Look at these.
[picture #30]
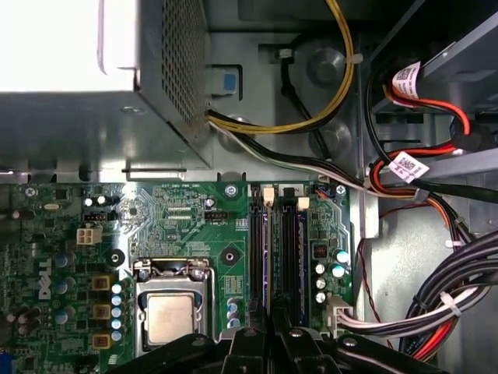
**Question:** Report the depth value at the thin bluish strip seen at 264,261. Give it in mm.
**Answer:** About 188mm.

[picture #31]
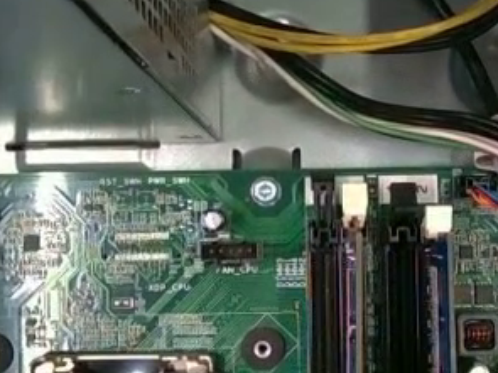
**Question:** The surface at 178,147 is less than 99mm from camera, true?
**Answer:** No.

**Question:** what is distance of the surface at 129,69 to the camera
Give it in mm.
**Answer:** About 108mm.

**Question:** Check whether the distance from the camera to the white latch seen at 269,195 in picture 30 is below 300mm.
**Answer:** Yes.

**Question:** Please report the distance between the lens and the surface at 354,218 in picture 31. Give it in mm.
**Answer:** About 166mm.

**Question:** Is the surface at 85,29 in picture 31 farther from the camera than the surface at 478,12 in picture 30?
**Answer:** No.

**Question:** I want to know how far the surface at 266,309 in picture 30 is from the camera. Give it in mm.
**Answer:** About 154mm.

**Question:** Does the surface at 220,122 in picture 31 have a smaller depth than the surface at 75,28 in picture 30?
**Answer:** No.

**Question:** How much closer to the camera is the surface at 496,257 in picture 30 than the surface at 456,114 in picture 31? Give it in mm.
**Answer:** 39mm.

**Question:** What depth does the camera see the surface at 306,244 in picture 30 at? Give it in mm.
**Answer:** About 191mm.

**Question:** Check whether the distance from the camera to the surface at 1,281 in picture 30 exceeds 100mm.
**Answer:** Yes.

